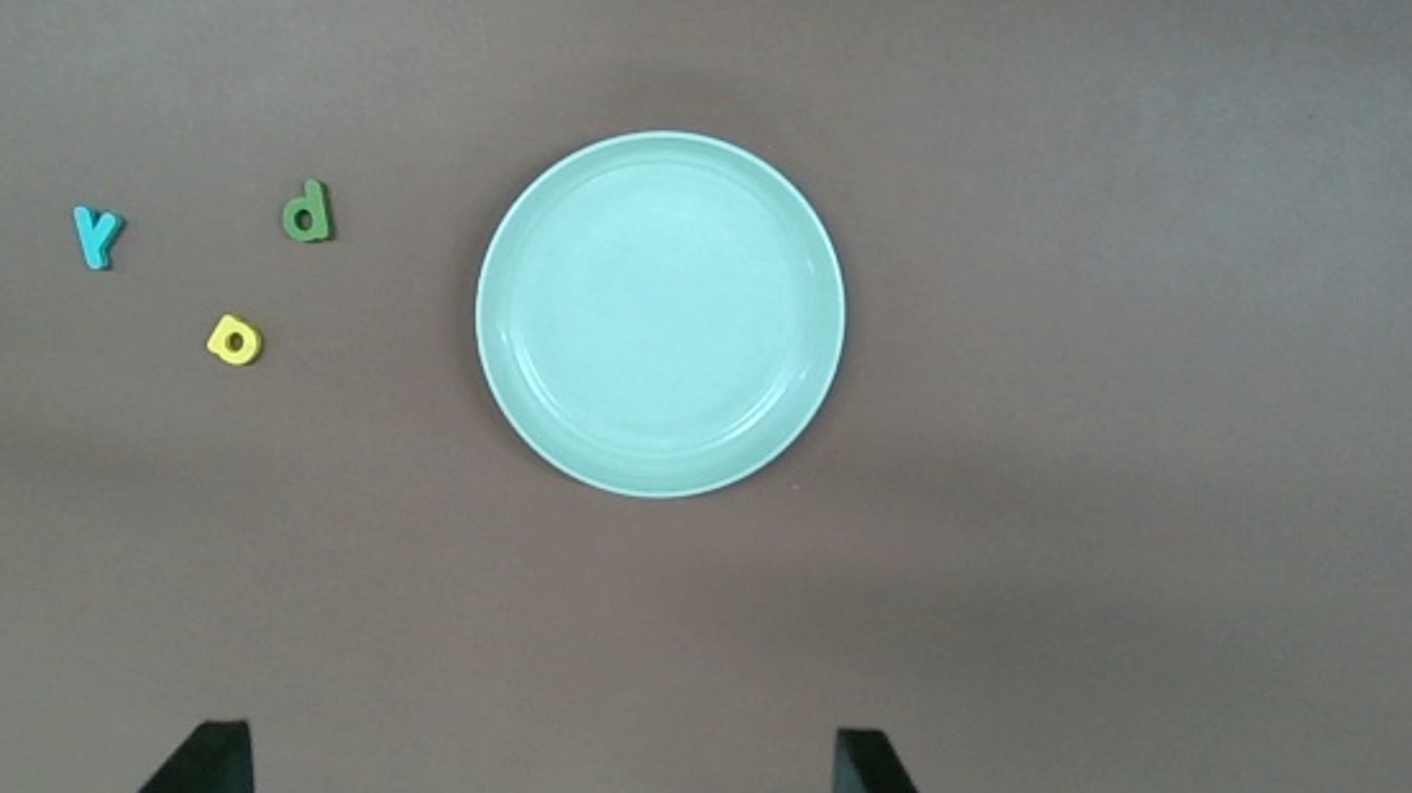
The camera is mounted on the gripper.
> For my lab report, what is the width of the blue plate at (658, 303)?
about 19.8 cm
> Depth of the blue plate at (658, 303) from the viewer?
about 55.4 cm
